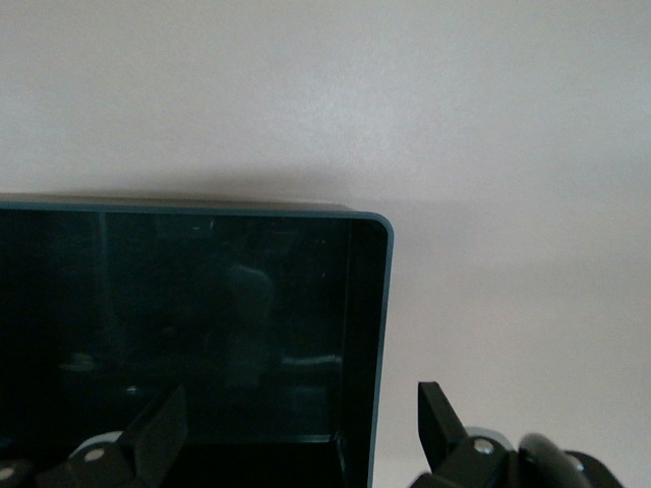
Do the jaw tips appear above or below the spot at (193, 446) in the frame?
The jaw tips appear above the spot at (193, 446) in the frame.
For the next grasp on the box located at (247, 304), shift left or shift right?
The box located at (247, 304)? left.
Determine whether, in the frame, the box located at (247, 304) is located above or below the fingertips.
In the frame, the box located at (247, 304) is above the fingertips.
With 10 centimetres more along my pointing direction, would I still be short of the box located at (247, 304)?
yes
